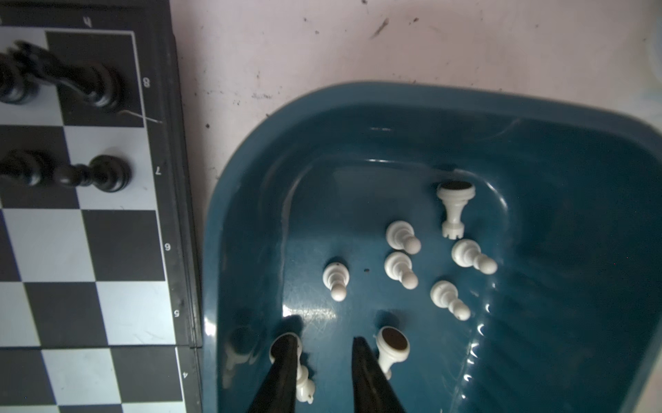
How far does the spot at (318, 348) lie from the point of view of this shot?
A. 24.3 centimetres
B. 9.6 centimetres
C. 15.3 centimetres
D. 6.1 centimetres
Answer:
C
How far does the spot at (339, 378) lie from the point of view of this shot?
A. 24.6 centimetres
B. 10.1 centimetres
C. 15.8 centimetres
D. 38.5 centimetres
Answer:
C
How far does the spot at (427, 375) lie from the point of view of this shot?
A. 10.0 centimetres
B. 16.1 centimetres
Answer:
B
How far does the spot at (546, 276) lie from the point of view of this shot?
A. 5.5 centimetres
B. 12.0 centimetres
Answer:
B
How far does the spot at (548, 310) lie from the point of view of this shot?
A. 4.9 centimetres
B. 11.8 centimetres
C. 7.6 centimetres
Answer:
B
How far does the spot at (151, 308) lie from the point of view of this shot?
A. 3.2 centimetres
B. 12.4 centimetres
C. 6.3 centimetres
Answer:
B
